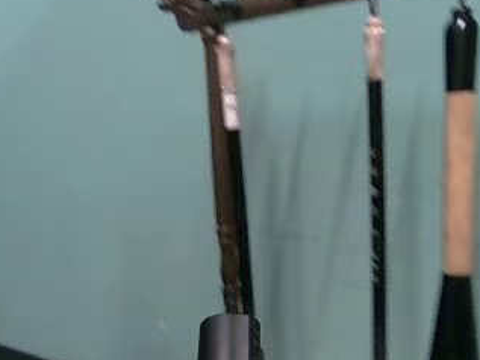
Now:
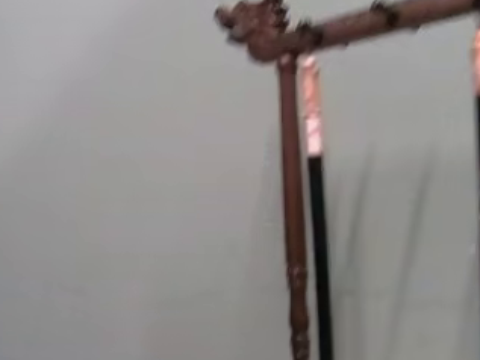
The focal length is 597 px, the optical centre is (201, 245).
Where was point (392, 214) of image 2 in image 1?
[309, 172]
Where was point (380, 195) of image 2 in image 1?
[299, 155]
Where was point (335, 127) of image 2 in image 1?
[258, 90]
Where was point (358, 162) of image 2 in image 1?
[279, 124]
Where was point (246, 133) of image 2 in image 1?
[179, 94]
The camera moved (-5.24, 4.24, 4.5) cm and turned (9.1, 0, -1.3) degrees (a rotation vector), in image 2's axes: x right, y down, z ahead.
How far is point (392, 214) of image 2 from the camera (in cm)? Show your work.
Match in image 1: (309, 172)
Lens distortion: small
Corrected for the turn = (309, 172) rotated by (-9.1, 0, 1.3) degrees = (309, 270)
Parallax in x = 309 - 392 = -83 px
Pixels from centre = 309 - 201 = 108 px
Depth = (focal length * move right - pixels from centre * move ahead) / parallax = (597 * (-5.24) - 108 * 4.5) / (-83) = (-3128.28 - 486) / (-83) = -3614.28 / (-83) = 43.5 cm
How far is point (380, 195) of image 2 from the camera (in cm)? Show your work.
Match in image 1: (299, 155)
Lens distortion: small
Corrected for the turn = (299, 155) rotated by (-9.1, 0, 1.3) degrees = (299, 253)
Parallax in x = 299 - 380 = -81 px
Pixels from centre = 299 - 201 = 98 px
Depth = (focal length * move right - pixels from centre * move ahead) / parallax = (597 * (-5.24) - 98 * 4.5) / (-81) = (-3128.28 - 441) / (-81) = -3569.28 / (-81) = 44.1 cm
